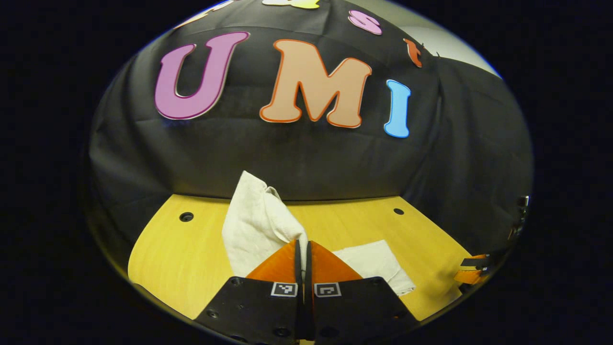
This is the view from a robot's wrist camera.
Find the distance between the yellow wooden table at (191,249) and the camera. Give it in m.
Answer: ~0.265m
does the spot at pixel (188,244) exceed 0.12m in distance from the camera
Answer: yes
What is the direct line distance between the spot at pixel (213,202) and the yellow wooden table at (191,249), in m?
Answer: ~0.243m
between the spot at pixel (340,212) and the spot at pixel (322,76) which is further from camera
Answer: the spot at pixel (340,212)
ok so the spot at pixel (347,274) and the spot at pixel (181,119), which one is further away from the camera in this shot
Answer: the spot at pixel (181,119)
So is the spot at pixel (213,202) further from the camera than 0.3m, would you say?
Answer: yes
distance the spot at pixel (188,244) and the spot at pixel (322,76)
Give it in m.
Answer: ~0.634m
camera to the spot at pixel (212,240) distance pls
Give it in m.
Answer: ~0.320m
